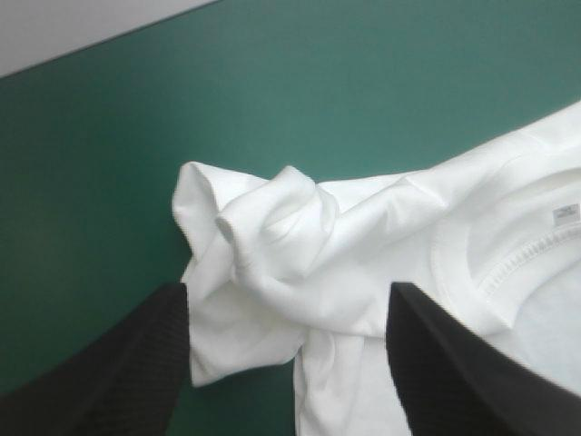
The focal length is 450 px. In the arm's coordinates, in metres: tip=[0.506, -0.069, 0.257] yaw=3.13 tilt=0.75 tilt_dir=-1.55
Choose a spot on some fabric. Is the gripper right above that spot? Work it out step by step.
Fabric: pixel (297, 259)
Spot straight below the gripper: (303, 351)
Error right in the picture: about 0.001 m
Error up in the picture: about 0.042 m
Picture right, in the arm's axes = (cos(yaw), sin(yaw)) = (cos(3.13), sin(3.13)) = (-1.000, 0.012)
Picture up, in the arm's axes = (-sin(yaw), cos(yaw)) = (-0.012, -1.000)
Move = error right * picture right + error up * picture up = 0.001 * (-1.000, 0.012) + 0.042 * (-0.012, -1.000) = (-0.002, -0.042) m
New position = tip + move = (0.506, -0.069) + (-0.002, -0.042) = (0.504, -0.111) m
Distance to move = sqrt((-0.002)^2 + (-0.042)^2) = 0.042 m
Lined up (within 0.02 m)? 0.042 >= 0.02, so no
